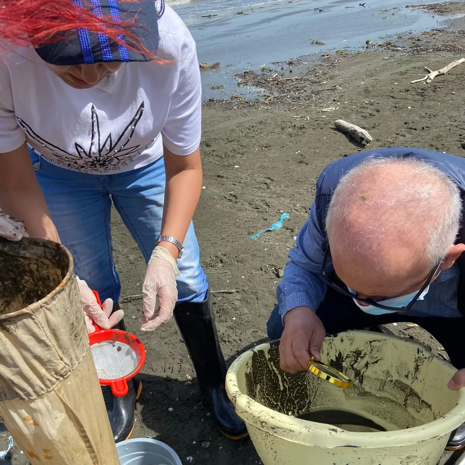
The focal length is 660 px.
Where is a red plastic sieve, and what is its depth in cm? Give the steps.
Position in the image: (116, 356)
Edge pixels: (95, 290), (127, 393)
Size in pixels = sqrt((127 - 95)**2 + (393 - 290)**2) = 108 px
Physical size ~ 22.1 cm
Depth = focal length * physical size / size in pixels = 660 * 22.1 / 108 = 135.1 cm
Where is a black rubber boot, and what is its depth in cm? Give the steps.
Position in the image: (209, 364)
Edge pixels: (189, 302), (232, 438)
Size in pixels = sqrt((232 - 189)**2 + (438 - 302)**2) = 143 px
Physical size ~ 32.5 cm
Depth = focal length * physical size / size in pixels = 660 * 32.5 / 143 = 150.0 cm
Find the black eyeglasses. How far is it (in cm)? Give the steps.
Position in the image: (371, 301)
Edge pixels: (320, 276), (420, 295)
Size in pixels = sqrt((420 - 320)**2 + (295 - 276)**2) = 102 px
Physical size ~ 18.8 cm
Depth = focal length * physical size / size in pixels = 660 * 18.8 / 102 = 121.6 cm
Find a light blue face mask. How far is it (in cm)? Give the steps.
Position in the image: (389, 302)
Edge pixels: (358, 307), (427, 293)
Size in pixels = sqrt((427 - 358)**2 + (307 - 293)**2) = 70 px
Physical size ~ 12.6 cm
Depth = focal length * physical size / size in pixels = 660 * 12.6 / 70 = 118.8 cm
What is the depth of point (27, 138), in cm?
124.3
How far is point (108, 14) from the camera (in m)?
1.016
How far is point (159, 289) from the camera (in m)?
1.303
